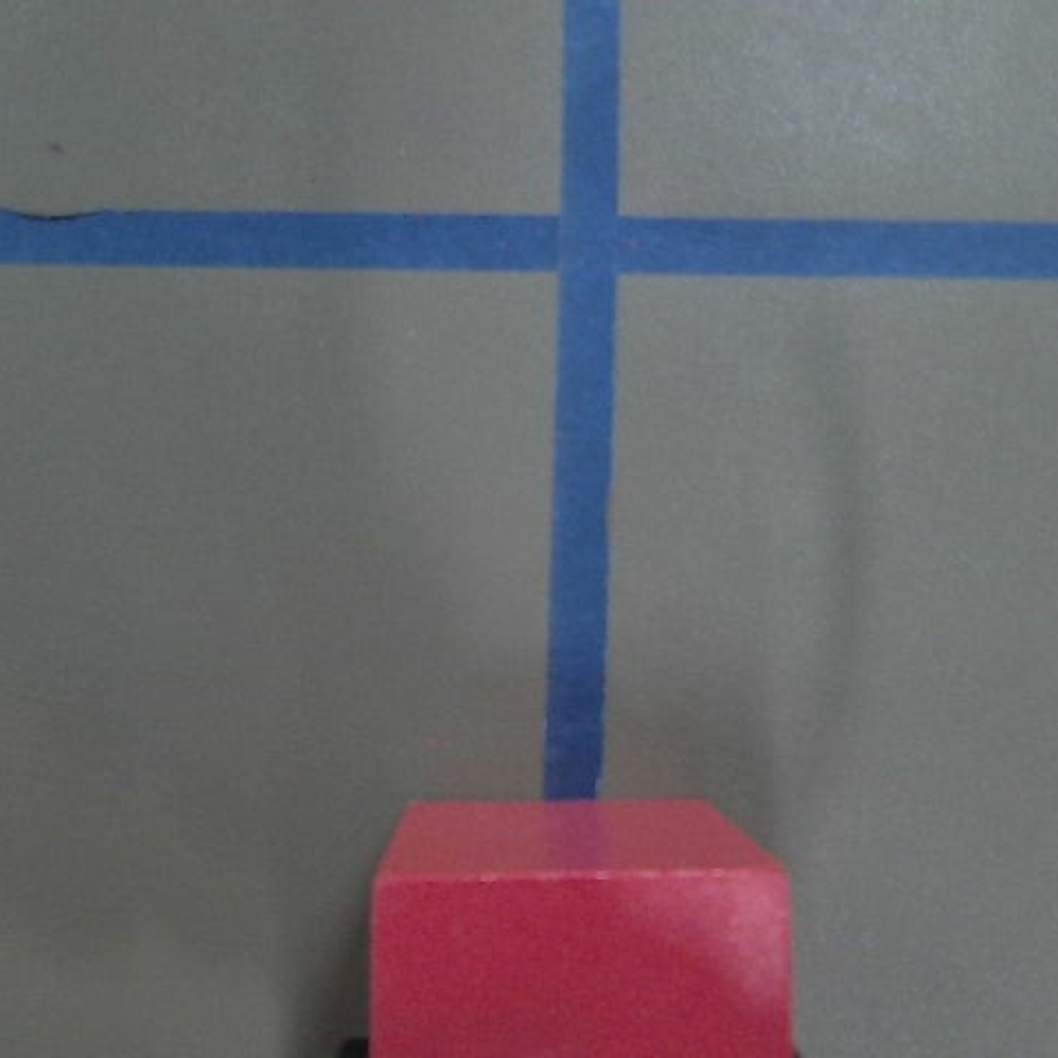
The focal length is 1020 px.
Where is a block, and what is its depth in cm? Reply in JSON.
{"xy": [547, 926], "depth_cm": 12.5}
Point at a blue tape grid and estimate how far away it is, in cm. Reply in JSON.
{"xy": [587, 243], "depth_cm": 17.9}
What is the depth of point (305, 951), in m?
0.17
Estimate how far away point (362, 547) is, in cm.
17.7
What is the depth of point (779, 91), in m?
0.18
